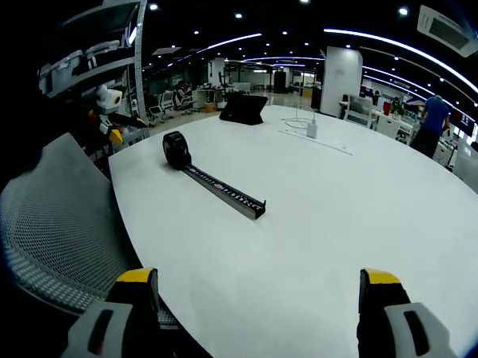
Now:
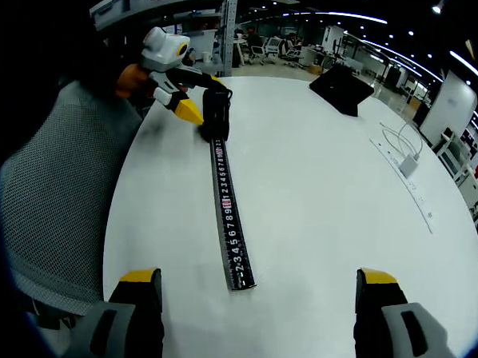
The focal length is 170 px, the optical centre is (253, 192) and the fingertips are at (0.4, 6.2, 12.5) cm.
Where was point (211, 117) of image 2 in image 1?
[177, 151]
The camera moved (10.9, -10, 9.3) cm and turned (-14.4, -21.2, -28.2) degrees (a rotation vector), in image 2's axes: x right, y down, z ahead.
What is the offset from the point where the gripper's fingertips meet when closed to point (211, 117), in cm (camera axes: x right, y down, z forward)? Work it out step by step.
In image 1: (177, 151)
Lens distortion: small
Corrected for the turn = (177, 151) rotated by (14.4, 21.2, 28.2) degrees = (277, 89)
Disparity in x = 277 − 211 = 66 px
Pixels from centre = 277 − 253 = 24 px
Depth = (focal length × move right − pixels from centre × move ahead) ÷ disparity = (170 × 10.9 − 24 × 9.3) ÷ 66 = (1853 − 223.2) ÷ 66 = 1629.8 ÷ 66 = 24.7 cm
Right of the camera ≈ -6.7 cm
Down from the camera ≈ -12.0 cm
Offset = (right, down, depth) − fingertips = (-6.7, -12.0, 24.7) − (0.4, 6.2, 12.5) = (-7.1, -18.2, 12.2) cm
Would closing now pinch that exact spot? no
